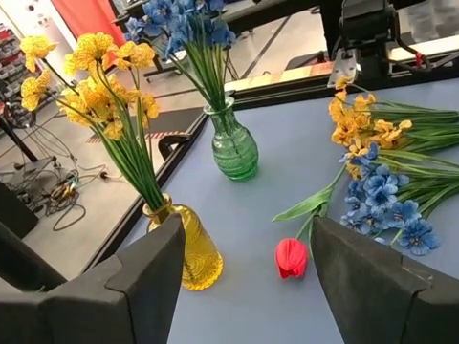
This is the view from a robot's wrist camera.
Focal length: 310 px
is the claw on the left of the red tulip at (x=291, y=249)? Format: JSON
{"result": true}
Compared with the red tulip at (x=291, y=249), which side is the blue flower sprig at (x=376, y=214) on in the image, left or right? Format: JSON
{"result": "right"}
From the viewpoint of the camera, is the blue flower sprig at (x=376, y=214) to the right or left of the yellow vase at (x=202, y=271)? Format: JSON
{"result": "right"}
